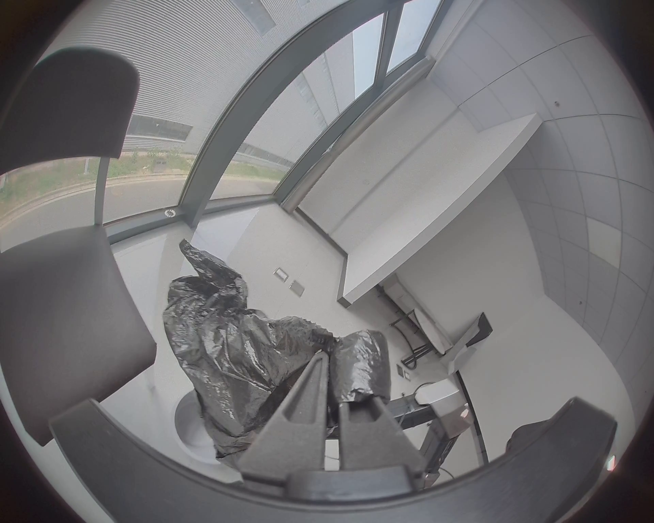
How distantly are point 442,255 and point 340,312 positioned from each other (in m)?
1.93

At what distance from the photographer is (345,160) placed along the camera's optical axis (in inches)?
88.93

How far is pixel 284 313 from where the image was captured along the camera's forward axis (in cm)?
114.1

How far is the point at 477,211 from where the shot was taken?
209.5 centimetres

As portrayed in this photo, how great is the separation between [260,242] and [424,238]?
140.5 cm

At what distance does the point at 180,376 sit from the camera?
0.47 m

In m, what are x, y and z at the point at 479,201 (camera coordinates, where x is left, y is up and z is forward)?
(-2.289, 0.917, 2.034)

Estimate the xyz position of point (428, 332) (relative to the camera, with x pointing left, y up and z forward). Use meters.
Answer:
(-1.205, -0.832, 1.825)

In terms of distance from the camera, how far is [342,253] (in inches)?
111.38

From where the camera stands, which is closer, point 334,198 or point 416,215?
point 416,215

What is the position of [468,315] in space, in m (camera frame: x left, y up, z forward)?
(-2.704, -1.006, 2.733)

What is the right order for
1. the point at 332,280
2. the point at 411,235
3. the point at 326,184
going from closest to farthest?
the point at 411,235, the point at 332,280, the point at 326,184

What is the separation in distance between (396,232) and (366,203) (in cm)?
89.9

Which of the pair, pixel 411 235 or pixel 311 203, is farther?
pixel 311 203

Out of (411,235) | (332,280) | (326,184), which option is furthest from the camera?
(326,184)

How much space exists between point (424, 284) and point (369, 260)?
142.7 centimetres

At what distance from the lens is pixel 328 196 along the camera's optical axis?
251.2cm

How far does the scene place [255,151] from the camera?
3.976 feet

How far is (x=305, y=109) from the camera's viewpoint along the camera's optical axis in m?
1.22

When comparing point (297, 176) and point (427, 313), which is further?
point (427, 313)

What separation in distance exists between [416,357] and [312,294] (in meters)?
1.51

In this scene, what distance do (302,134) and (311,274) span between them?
146.6 centimetres

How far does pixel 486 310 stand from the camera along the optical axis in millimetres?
2636
